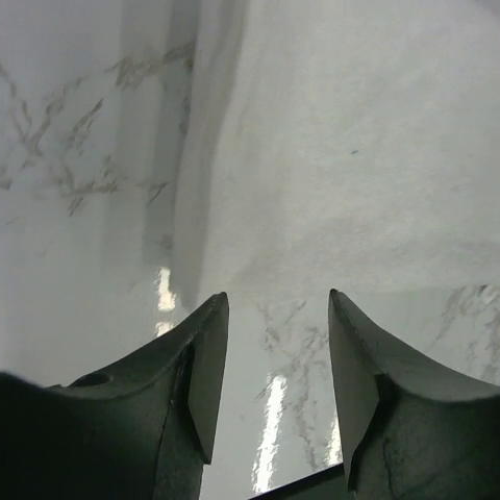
With a tolerance of 30 millimetres, is the gripper pointed at the white towel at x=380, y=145? (yes/no)
no
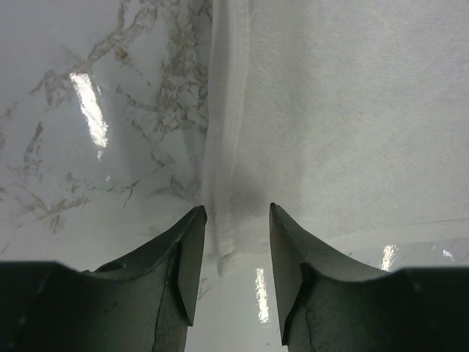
With a tolerance of 28 millimetres, is the gripper pointed at the white towel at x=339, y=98? (yes/no)
no
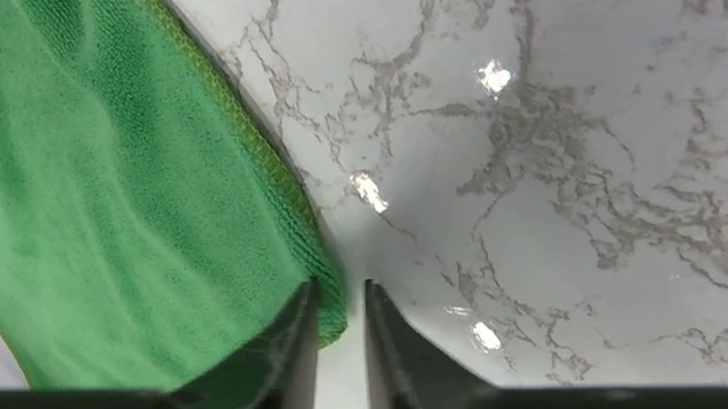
With a tolerance of 40 millimetres, is the gripper pointed at the green towel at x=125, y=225? (yes/no)
no
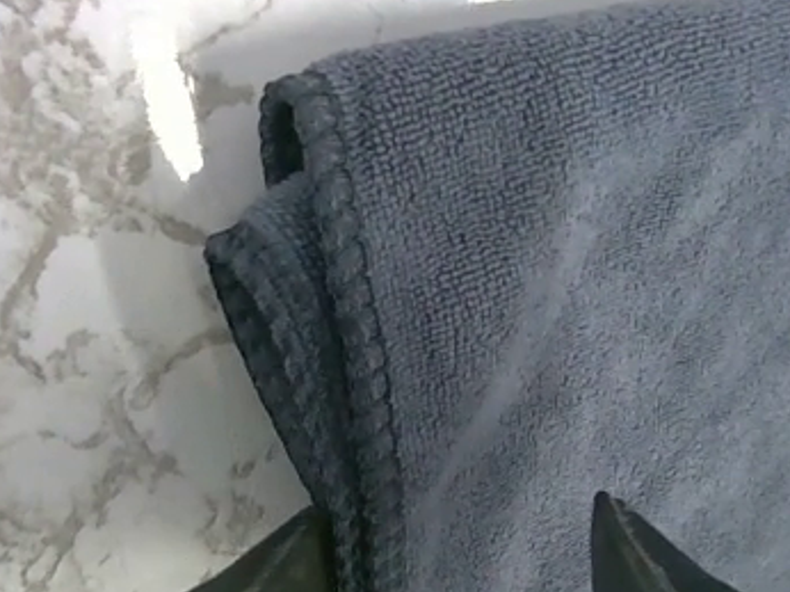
With a tolerance of 30 millimetres, is the gripper pointed at the towel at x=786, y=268? (yes/no)
no
